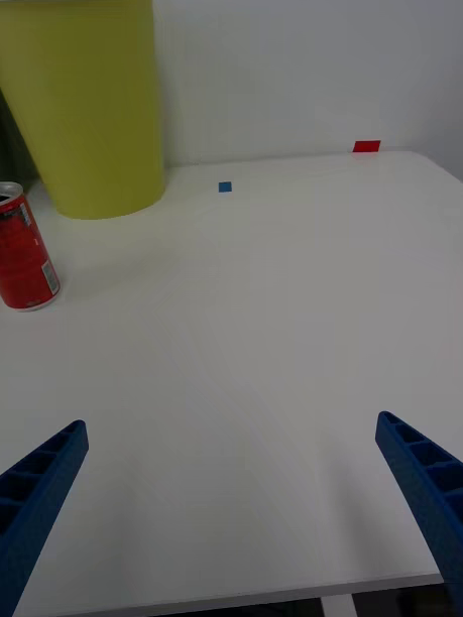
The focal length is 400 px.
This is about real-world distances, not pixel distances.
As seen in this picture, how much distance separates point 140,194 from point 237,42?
260mm

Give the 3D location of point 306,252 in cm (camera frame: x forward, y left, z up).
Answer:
(42.7, -8.0, 6.0)

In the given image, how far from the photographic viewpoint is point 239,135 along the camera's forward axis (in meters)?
0.64

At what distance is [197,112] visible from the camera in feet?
2.01

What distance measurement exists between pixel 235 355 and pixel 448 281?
221 millimetres

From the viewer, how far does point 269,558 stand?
19.4 cm

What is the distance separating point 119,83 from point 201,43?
0.20 m

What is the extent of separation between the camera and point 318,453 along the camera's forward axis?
23.9 cm

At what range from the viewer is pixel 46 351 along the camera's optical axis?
1.053 ft

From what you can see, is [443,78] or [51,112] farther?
[443,78]

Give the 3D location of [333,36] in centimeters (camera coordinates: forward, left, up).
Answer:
(56.5, -14.5, 38.7)

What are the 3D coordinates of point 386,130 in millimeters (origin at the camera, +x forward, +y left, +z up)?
(661, -259, 297)

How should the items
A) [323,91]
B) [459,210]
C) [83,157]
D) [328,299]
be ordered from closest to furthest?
[328,299]
[83,157]
[459,210]
[323,91]

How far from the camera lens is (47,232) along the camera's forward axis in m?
0.49

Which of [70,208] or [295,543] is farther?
[70,208]

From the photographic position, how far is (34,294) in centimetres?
35.6

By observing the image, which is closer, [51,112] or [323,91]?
[51,112]

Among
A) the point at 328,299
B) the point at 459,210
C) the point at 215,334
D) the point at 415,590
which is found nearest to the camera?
the point at 415,590

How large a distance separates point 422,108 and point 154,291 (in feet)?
1.82

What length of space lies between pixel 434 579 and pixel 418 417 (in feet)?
0.31

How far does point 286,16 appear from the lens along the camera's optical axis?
1.785 ft

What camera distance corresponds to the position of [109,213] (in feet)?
1.69
